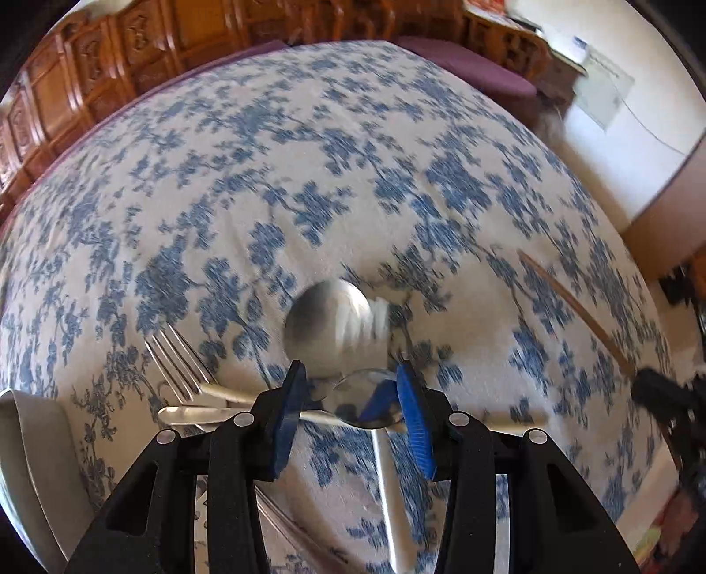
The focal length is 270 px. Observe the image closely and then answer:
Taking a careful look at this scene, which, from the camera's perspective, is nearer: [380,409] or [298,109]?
[380,409]

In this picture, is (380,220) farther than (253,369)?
Yes

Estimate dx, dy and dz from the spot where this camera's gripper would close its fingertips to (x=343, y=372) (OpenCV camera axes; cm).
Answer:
(-0.4, 0.1, 0.1)

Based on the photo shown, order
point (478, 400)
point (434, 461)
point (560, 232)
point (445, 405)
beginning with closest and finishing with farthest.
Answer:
point (434, 461), point (445, 405), point (478, 400), point (560, 232)

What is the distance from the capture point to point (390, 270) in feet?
0.52

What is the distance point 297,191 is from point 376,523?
8.31 inches

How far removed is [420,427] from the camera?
7.7 cm

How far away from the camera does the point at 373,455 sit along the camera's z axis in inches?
4.64

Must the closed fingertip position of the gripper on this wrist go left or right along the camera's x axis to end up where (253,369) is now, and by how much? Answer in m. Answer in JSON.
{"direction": "left", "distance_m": 0.051}

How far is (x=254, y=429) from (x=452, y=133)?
11.26 inches

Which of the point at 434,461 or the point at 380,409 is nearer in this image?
the point at 434,461

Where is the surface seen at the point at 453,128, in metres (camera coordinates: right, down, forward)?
(0.104, -0.177, 0.225)

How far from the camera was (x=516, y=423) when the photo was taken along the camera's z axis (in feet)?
0.41

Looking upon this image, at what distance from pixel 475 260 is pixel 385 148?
0.12 metres

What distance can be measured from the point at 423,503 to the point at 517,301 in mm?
133

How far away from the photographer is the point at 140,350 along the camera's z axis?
13.1cm

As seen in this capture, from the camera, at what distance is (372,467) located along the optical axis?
11.6 centimetres

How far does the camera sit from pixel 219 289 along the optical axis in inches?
5.85

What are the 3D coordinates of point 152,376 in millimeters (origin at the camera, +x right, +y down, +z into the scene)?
(-120, 46, 126)

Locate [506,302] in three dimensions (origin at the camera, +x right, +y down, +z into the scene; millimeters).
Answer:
(97, 1, 151)

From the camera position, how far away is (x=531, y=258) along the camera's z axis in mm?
166

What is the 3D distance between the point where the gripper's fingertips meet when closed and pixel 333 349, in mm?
15

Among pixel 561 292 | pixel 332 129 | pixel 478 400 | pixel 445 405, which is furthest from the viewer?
pixel 332 129

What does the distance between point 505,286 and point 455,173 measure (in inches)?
4.09

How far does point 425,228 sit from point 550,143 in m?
1.59

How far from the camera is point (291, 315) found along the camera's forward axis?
142 mm

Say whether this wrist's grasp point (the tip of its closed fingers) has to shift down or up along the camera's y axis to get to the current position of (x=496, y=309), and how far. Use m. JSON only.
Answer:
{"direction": "up", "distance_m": 0.029}
